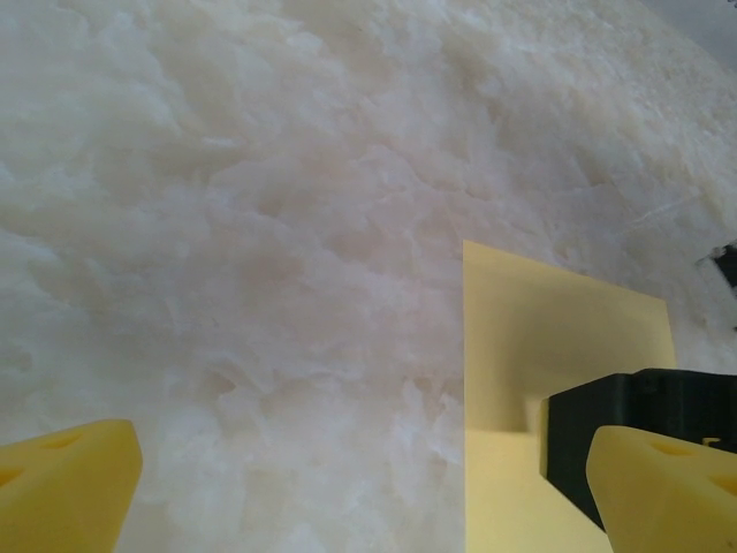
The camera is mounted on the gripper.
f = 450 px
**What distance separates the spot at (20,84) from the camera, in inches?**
6.9 inches.

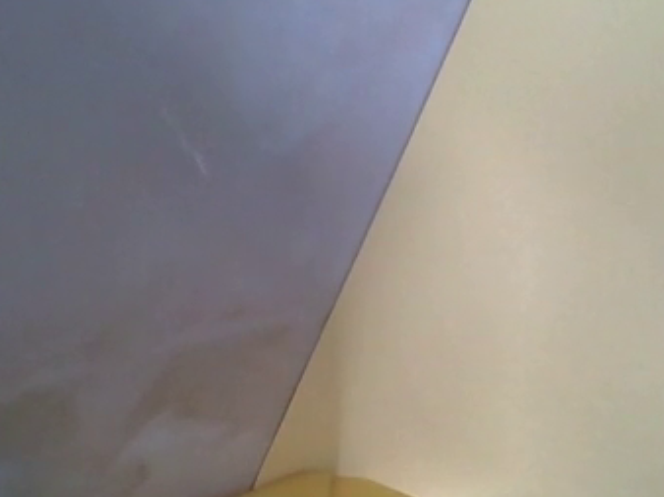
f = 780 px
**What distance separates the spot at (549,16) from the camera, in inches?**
2.9 inches.

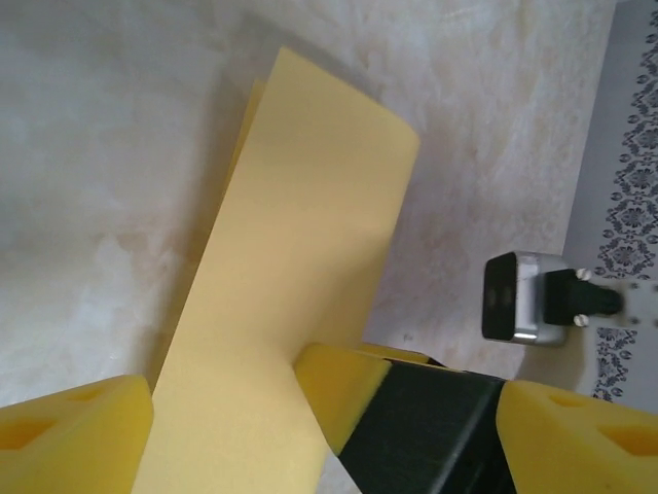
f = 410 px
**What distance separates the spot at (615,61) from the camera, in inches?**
24.5 inches.

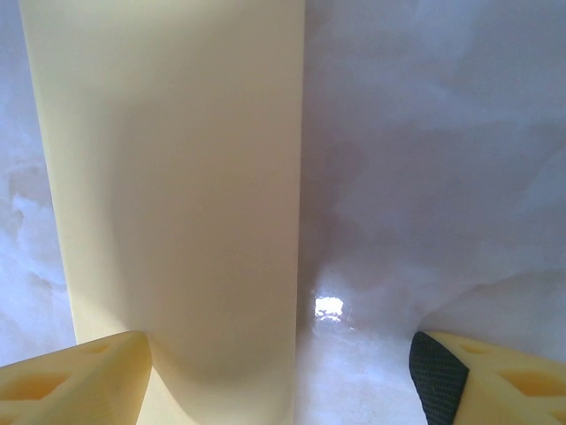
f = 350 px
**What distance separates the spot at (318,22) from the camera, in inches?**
3.0 inches.

